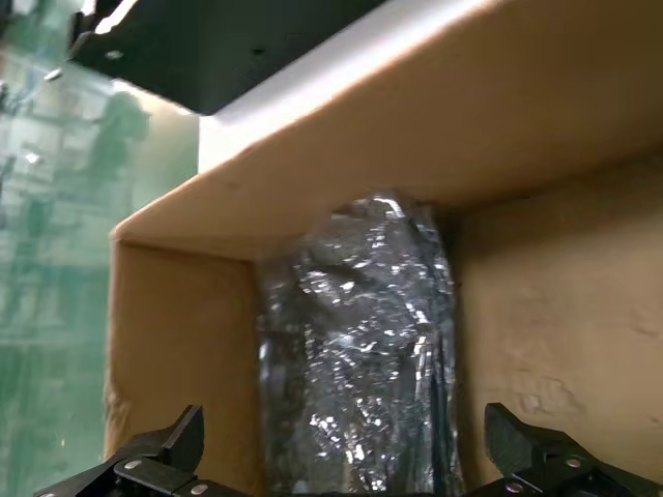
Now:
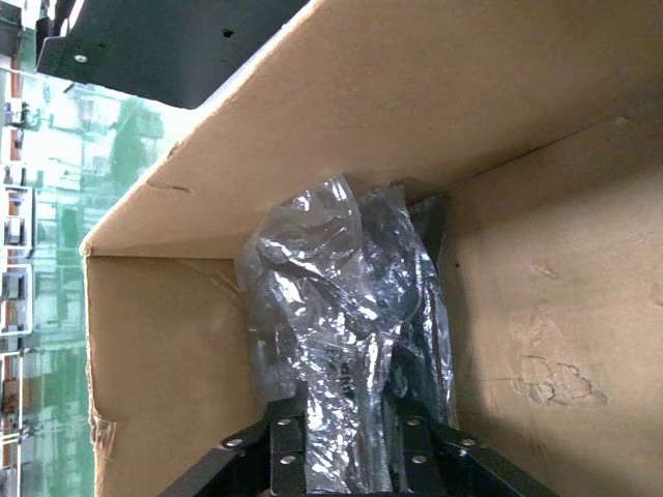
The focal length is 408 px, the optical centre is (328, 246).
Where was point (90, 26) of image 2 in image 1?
[132, 28]
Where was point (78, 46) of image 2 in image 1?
[113, 43]
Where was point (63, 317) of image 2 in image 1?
[15, 310]
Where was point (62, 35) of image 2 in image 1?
[100, 32]
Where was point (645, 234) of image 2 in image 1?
[628, 270]
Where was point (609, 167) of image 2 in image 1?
[601, 211]
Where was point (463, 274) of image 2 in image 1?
[465, 293]
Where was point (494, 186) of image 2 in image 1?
[500, 218]
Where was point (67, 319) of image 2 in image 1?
[20, 313]
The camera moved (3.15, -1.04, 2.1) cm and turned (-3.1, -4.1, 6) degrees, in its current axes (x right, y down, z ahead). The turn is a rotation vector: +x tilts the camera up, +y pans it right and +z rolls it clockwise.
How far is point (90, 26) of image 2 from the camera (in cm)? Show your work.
Same point in image 1: (132, 28)
Lens distortion: small
Corrected for the turn = (132, 28) rotated by (3.1, 4.1, -6) degrees = (139, 27)
Disparity in x = 139 - 90 = 49 px
Pixels from centre = 139 - 328 = -189 px
Depth = (focal length * move right - pixels from centre * move ahead) / disparity = (408 * 3.15 - (-189) * 2.1) / 49 = (1285.2 - (-396.9)) / 49 = 1682.1 / 49 = 34.3 cm
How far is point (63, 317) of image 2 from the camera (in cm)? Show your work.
Same point in image 1: (15, 310)
Lens distortion: small
Corrected for the turn = (15, 310) rotated by (3.1, 4.1, -6) degrees = (68, 314)
Disparity in x = 68 - 63 = 5 px, too small to triangulate
Depth by eye ~ 395.8 cm
